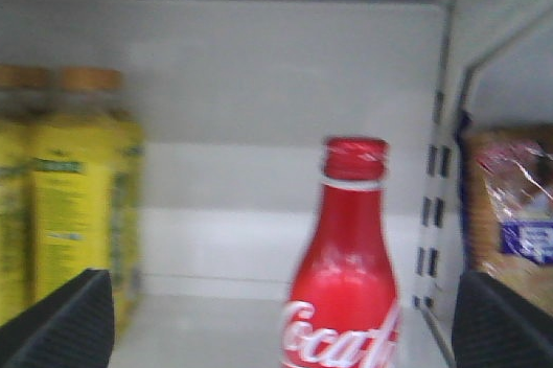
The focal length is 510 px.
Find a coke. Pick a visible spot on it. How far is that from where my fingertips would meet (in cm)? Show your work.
Where the fingertips would meet: at (288, 307), depth ≈ 12.0 cm
Coke: at (342, 315), depth ≈ 21.8 cm
Ahead = object depth − fingertip depth = 21.8 − 12.0 = 9.8 cm
Right of the fingertips ≈ 2.3 cm
Down from the fingertips ≈ 2.8 cm
Total distance = √(ahead² + right² + down²) = √(9.8² + 2.3² + 2.8²) = 10.4 cm
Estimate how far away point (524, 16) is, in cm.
28.9
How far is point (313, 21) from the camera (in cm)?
45.1
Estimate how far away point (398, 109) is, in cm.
46.4
